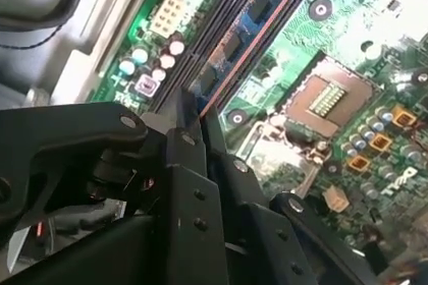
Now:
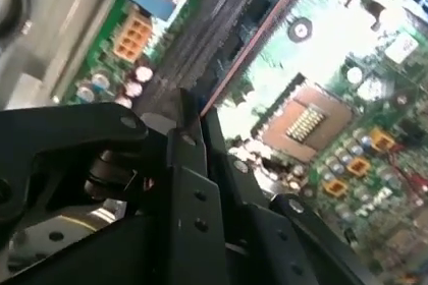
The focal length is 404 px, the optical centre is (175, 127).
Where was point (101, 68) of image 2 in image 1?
[140, 44]
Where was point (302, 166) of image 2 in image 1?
[325, 141]
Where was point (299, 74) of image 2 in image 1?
[320, 51]
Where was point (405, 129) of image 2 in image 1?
[427, 108]
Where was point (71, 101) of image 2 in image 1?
[113, 75]
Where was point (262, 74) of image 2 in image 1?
[285, 51]
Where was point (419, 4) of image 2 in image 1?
out of view
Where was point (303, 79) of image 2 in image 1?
[324, 56]
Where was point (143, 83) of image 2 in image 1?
[176, 57]
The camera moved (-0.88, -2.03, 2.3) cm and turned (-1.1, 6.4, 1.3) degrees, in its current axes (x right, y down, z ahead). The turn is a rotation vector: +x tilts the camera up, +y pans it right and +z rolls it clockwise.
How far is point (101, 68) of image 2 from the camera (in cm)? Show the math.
In image 1: (140, 44)
Lens distortion: small
With the camera's turn undone = (140, 44) rotated by (1.1, -6.4, -1.3) degrees = (92, 36)
Shift in y = 36 - 68 = -32 px
Pixels from centre = 36 - 127 = -91 px
Depth = (focal length * move down - pixels from centre * move ahead) / shift = (404 * (-2.03) - (-91) * 2.3) / (-32) = (-820.12 - (-209.3)) / (-32) = -610.82 / (-32) = 19.1 cm
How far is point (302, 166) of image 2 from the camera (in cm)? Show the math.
In image 1: (325, 141)
Lens distortion: small
With the camera's turn undone = (325, 141) rotated by (1.1, -6.4, -1.3) degrees = (276, 130)
Shift in y = 130 - 166 = -36 px
Pixels from centre = 130 - 127 = 3 px
Depth = (focal length * move down - pixels from centre * move ahead) / shift = (404 * (-2.03) - 3 * 2.3) / (-36) = (-820.12 - 6.9) / (-36) = -827.02 / (-36) = 23.0 cm
